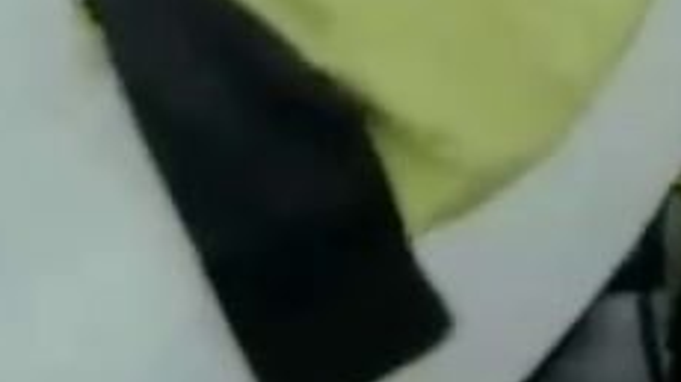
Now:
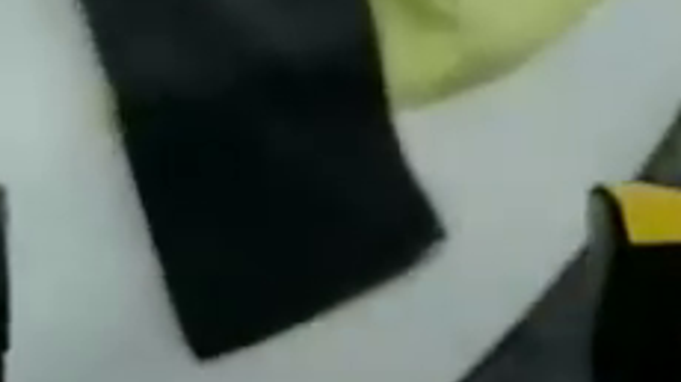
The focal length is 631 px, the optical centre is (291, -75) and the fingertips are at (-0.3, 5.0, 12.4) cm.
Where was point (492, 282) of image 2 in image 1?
[500, 352]
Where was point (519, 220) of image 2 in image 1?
[521, 305]
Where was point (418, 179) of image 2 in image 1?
[433, 285]
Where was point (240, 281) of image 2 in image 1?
[305, 366]
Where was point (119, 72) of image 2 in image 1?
[205, 248]
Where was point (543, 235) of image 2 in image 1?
[542, 314]
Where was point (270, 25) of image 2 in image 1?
[308, 198]
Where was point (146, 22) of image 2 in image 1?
[220, 219]
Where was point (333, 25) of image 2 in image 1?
[353, 189]
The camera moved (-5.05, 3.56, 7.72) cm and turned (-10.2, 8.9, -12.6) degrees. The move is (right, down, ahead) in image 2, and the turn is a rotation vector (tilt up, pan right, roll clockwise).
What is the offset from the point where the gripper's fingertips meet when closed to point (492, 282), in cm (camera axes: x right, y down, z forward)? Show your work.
Same point in image 1: (500, 352)
Lens distortion: significant, but it mostly cancels in the depth
With the camera's turn undone = (500, 352) rotated by (10.2, -8.9, 12.6) degrees = (308, 217)
Parallax in x = 308 - 492 = -184 px
Pixels from centre = 308 - 291 = 17 px
Depth = (focal length * move right - pixels from centre * move ahead) / parallax = (631 * (-5.05) - 17 * 7.72) / (-184) = (-3186.55 - 131.24) / (-184) = -3317.79 / (-184) = 18.0 cm
Right of the camera ~ 6.8 cm
Down from the camera ~ 12.0 cm
Offset = (right, down, depth) - fingertips = (6.8, 12.0, 18.0) - (-0.3, 5.0, 12.4) = (7.1, 7.0, 5.6) cm
Would the fingertips close on that exact spot? no
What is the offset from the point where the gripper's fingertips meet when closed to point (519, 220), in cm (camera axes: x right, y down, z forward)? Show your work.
Same point in image 1: (521, 305)
Lens distortion: significant, but it mostly cancels in the depth
With the camera's turn undone = (521, 305) rotated by (10.2, -8.9, 12.6) degrees = (336, 182)
Parallax in x = 336 - 519 = -183 px
Pixels from centre = 336 - 291 = 45 px
Depth = (focal length * move right - pixels from centre * move ahead) / parallax = (631 * (-5.05) - 45 * 7.72) / (-183) = (-3186.55 - 347.4) / (-183) = -3533.95 / (-183) = 19.3 cm
Right of the camera ~ 8.0 cm
Down from the camera ~ 10.3 cm
Offset = (right, down, depth) - fingertips = (8.0, 10.3, 19.3) - (-0.3, 5.0, 12.4) = (8.3, 5.3, 6.9) cm
Would the fingertips close on that exact spot? no
